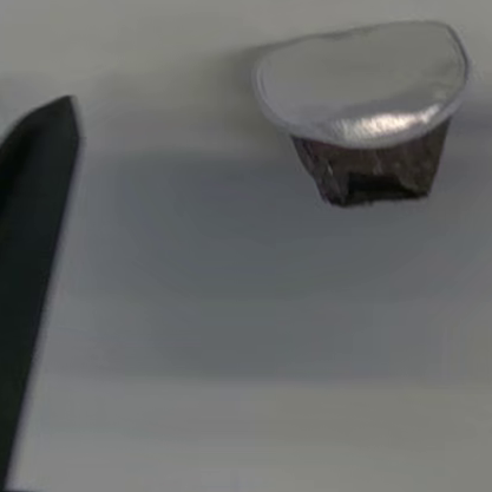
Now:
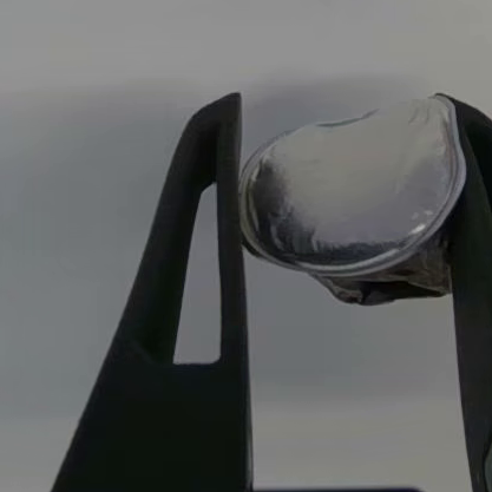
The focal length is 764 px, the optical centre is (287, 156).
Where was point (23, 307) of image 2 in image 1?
[120, 131]
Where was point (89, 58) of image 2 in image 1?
out of view
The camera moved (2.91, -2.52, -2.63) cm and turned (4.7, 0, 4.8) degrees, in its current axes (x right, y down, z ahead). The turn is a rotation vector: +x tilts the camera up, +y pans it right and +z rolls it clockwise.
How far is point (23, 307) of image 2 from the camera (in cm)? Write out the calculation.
Match in image 1: (120, 131)
Lens distortion: small
Corrected for the turn = (120, 131) rotated by (-4.7, 0, -4.8) degrees = (121, 208)
Disparity in y = 208 − 307 = -99 px
Pixels from centre = 208 − 156 = 52 px
Depth = (focal length × move down − pixels from centre × move ahead) / disparity = (764 × (-2.52) − 52 × (-2.63)) / (-99) = (-1925.28 − (-136.76)) / (-99) = -1788.52 / (-99) = 18.1 cm
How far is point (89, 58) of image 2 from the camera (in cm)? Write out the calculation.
Match in image 1: out of view, so can't triangulate
Depth by eye ≈ 16.2 cm
